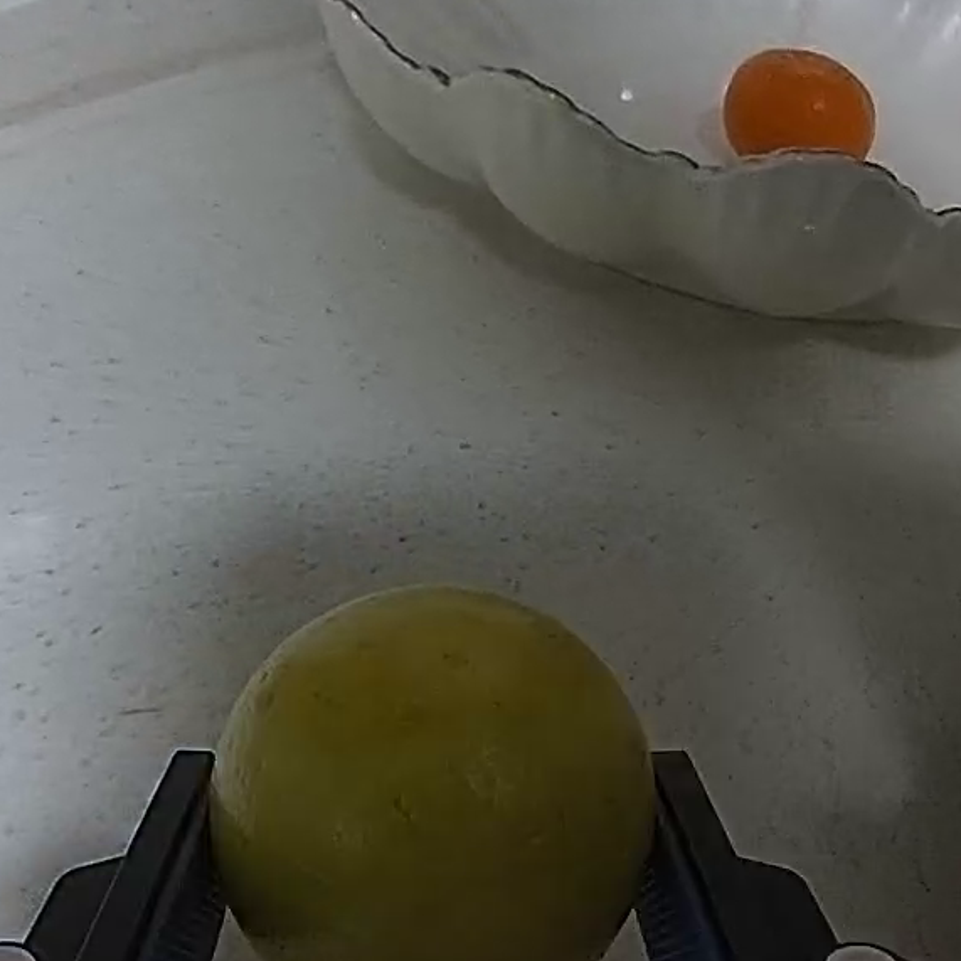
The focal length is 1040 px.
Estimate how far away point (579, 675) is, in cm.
9.7
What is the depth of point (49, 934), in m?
0.081
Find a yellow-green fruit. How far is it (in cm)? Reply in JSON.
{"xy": [435, 776], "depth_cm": 8.8}
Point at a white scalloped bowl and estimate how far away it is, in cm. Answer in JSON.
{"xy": [546, 39], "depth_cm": 34.1}
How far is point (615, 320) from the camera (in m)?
0.251
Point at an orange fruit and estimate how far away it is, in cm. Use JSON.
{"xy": [790, 100], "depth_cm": 26.2}
